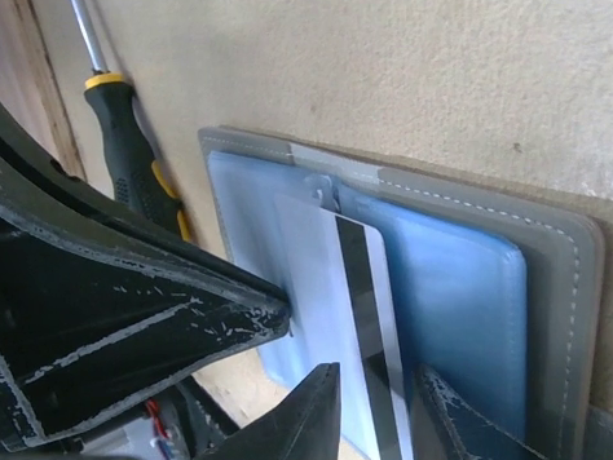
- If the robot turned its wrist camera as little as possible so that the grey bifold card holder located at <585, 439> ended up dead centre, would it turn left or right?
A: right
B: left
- A: right
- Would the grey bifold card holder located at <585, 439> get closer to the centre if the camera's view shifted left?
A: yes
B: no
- B: no
